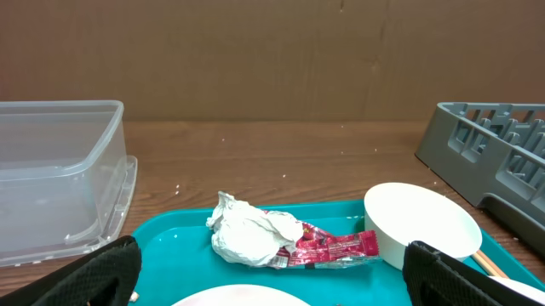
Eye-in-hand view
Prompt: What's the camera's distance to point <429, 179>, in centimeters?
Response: 46.1 centimeters

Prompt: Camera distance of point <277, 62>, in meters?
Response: 0.566 meters

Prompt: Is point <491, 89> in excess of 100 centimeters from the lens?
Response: no

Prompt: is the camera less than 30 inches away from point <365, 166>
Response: yes

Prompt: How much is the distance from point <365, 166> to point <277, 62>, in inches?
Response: 10.7 inches

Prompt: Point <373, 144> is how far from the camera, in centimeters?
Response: 56.2 centimeters

